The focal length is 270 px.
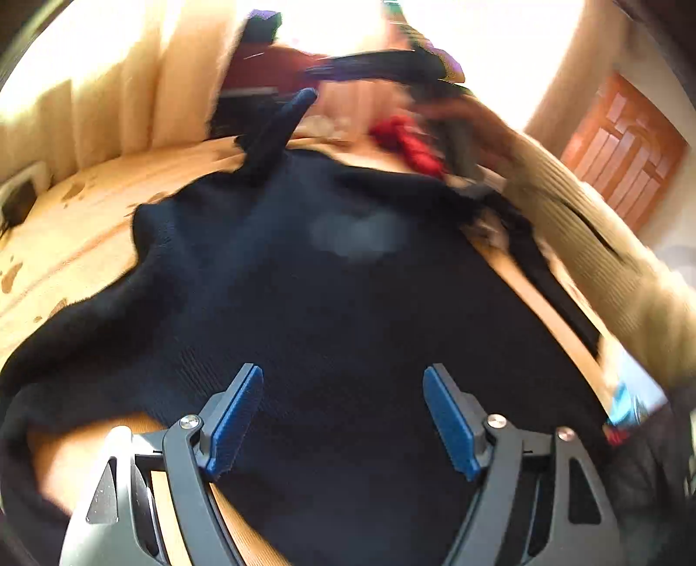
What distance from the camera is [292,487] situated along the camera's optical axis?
0.354 feet

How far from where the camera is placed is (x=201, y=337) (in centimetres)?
14.3

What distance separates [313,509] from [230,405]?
0.076 m

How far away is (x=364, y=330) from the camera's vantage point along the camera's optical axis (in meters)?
0.177

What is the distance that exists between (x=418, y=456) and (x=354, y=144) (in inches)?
17.33

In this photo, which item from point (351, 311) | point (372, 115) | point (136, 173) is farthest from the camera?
point (372, 115)

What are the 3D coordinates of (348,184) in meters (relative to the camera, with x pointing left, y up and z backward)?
(-0.006, 0.125, -0.282)

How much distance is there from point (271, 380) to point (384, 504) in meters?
0.094

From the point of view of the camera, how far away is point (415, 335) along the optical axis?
186 millimetres

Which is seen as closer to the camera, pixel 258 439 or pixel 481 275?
pixel 258 439

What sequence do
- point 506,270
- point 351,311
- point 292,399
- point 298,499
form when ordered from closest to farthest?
point 298,499 < point 292,399 < point 351,311 < point 506,270

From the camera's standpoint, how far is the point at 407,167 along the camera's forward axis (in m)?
0.401

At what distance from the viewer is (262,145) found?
25.1 centimetres

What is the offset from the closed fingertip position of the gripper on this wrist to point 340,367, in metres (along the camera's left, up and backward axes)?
(0.001, -0.008, -0.026)

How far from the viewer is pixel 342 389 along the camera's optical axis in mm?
148

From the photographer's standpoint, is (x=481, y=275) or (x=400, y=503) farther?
(x=481, y=275)

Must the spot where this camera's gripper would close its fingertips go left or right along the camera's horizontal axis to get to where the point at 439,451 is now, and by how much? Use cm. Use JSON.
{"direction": "right", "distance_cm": 6.0}

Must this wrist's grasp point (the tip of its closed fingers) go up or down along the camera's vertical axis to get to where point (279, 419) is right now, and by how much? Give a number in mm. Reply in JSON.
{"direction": "down", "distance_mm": 30}

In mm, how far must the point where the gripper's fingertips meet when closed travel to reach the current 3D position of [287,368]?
35

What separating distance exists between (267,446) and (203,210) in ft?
0.621

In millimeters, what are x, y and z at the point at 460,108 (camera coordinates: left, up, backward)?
(-102, 163, -173)

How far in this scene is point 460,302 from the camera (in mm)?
223

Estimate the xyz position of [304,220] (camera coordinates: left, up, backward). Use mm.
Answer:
(33, 66, -224)

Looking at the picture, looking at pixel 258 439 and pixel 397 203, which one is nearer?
pixel 258 439

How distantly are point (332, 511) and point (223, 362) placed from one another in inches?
4.02

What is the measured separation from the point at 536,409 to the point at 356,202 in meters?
0.270

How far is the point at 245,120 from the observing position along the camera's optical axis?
12.74 inches
